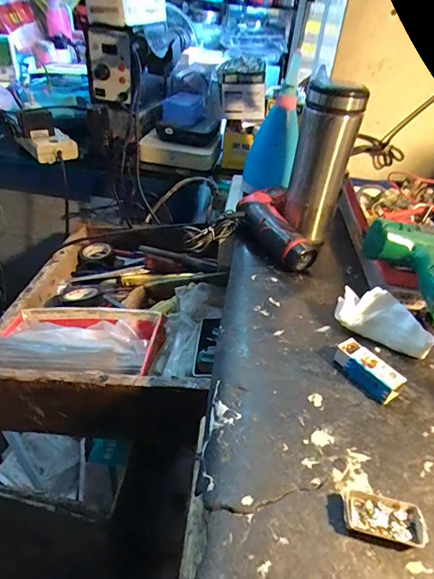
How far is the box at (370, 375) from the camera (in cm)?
36.2
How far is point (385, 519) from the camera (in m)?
0.260
